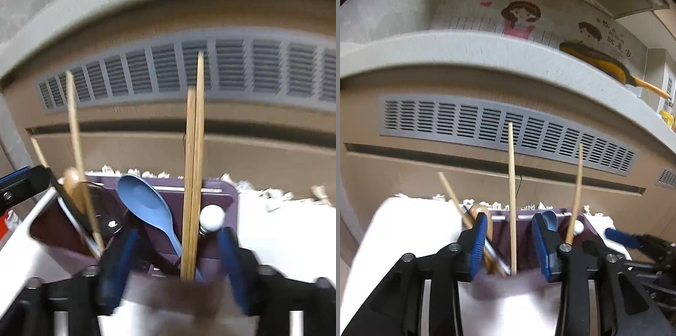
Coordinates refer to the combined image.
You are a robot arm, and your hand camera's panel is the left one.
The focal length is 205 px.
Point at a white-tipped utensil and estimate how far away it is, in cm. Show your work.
Position in the image: (211, 216)
Edges: (212, 204), (212, 231)
Size in the image = 231 - 204 = 27 px
Real size ≈ 1.9 cm
Distance from the camera = focal length * real size / size in the image = 205 * 1.9 / 27 = 14.4 cm
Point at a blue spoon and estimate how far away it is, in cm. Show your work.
Position in the image: (146, 202)
Edges: (145, 222), (165, 201)
Size in the image = sqrt((165 - 145)^2 + (222 - 201)^2) = 29 px
Real size ≈ 2.6 cm
Distance from the camera = focal length * real size / size in the image = 205 * 2.6 / 29 = 18.4 cm
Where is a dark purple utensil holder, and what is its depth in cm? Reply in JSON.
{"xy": [219, 195], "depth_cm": 15.6}
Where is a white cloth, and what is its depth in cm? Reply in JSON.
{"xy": [305, 251], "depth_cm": 19.2}
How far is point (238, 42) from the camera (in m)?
0.168
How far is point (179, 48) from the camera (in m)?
0.195
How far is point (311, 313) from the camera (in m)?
0.056
